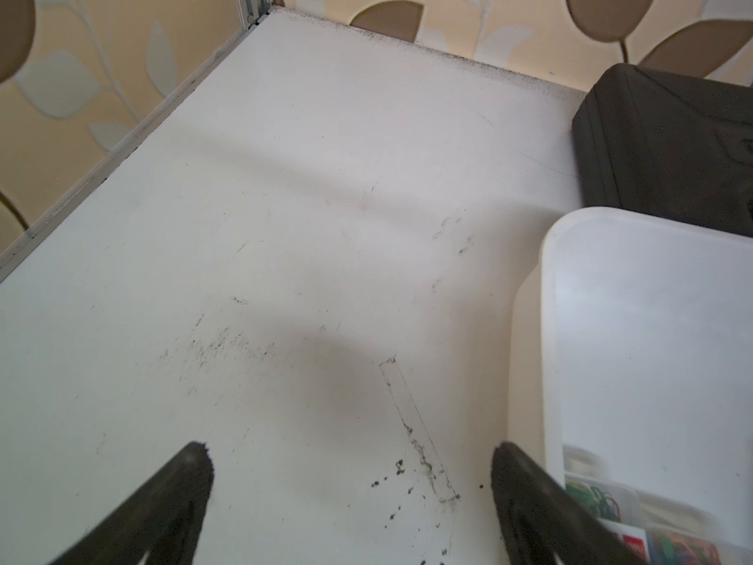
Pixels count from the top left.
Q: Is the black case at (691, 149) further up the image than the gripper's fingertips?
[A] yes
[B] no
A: [A]
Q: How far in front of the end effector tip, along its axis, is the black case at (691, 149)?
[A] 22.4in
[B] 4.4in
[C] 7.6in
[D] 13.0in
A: [C]
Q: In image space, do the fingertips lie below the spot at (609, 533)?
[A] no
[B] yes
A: [A]
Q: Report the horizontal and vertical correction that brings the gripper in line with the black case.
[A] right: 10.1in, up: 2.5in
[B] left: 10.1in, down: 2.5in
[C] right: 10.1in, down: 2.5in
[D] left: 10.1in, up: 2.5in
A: [A]
